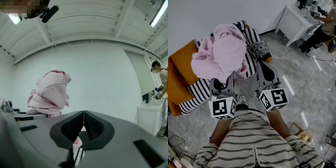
Between the point at (101, 55) and the point at (115, 114), the greater distance from the camera belongs to the point at (101, 55).
distance from the point at (92, 108) to the point at (93, 65) is roughly 798 millimeters
The point at (92, 108) has a depth from the camera of 797 millimeters.
The camera sees the point at (93, 65) at a depth of 991 millimeters.
In this image, the depth of the point at (119, 58) is roughly 1054 millimeters.
Seen from the camera, of the point at (98, 55) and the point at (117, 41) the further one is the point at (117, 41).
